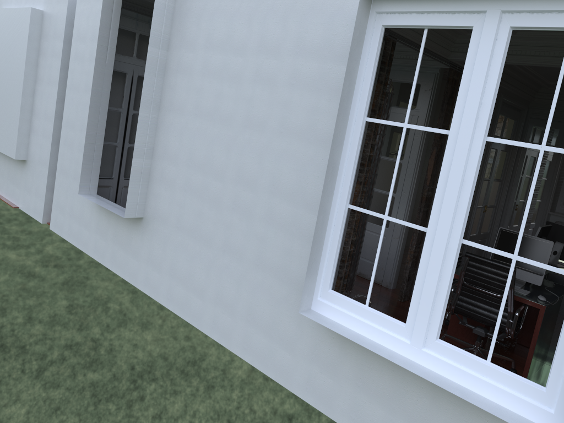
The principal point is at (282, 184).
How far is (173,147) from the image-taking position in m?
4.43

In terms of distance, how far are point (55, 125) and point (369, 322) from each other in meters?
4.90

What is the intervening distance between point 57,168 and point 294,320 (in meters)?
4.00

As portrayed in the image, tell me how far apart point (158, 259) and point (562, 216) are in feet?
19.5

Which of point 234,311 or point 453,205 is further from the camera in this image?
point 234,311

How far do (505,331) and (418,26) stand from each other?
2.75 m

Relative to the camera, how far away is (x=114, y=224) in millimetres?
5086

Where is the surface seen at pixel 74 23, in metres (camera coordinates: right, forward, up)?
(-2.45, 5.77, 1.90)

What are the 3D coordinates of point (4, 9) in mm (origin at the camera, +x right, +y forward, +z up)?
(-3897, 6852, 2461)

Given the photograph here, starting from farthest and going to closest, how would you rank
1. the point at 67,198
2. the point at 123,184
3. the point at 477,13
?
1. the point at 123,184
2. the point at 67,198
3. the point at 477,13

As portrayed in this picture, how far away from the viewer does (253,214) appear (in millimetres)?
3742

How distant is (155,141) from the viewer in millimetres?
4625

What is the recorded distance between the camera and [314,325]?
3333 mm

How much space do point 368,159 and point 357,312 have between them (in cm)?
201

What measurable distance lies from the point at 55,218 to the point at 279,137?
3752mm

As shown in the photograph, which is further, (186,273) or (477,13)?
(186,273)

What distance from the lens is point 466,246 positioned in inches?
270

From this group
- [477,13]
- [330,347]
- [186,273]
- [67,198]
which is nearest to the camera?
[477,13]

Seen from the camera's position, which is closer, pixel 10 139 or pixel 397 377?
pixel 397 377

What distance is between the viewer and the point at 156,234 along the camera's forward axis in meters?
4.58

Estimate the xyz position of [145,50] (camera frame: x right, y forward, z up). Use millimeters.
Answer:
(-1824, 6525, 1791)

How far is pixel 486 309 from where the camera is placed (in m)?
4.21

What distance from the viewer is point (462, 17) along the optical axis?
8.43 ft
